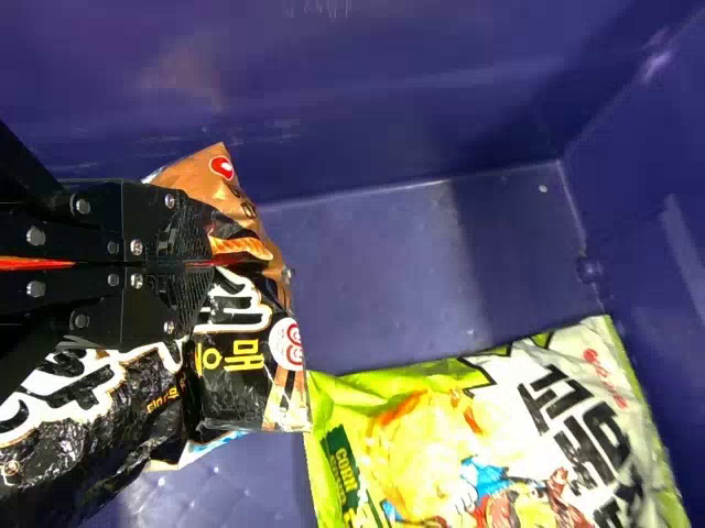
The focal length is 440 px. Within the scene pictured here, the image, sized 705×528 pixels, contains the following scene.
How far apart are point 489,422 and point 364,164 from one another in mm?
156

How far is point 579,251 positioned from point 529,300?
0.161 feet

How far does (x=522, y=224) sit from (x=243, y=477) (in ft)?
0.75

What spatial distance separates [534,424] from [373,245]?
13.4cm

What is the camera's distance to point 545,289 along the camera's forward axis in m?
0.27

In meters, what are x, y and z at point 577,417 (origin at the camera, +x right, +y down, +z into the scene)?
(0.110, 0.079, 0.216)

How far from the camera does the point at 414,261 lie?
273 millimetres

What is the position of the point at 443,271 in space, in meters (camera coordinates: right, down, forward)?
(0.054, 0.006, 0.272)

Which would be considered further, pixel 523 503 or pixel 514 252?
pixel 514 252

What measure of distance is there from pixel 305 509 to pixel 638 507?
0.17 m

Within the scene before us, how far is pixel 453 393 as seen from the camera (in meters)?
0.22

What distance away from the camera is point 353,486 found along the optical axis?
0.695ft

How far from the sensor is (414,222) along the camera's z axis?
11.01 inches

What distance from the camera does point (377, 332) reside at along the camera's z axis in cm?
26.2

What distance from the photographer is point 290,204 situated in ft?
0.92

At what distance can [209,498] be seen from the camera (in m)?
0.24

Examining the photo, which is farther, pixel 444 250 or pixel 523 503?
pixel 444 250

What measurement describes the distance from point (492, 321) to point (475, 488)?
9.8cm

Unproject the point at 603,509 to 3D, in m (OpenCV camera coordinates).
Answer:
(0.115, 0.117, 0.201)

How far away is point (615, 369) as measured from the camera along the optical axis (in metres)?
0.24
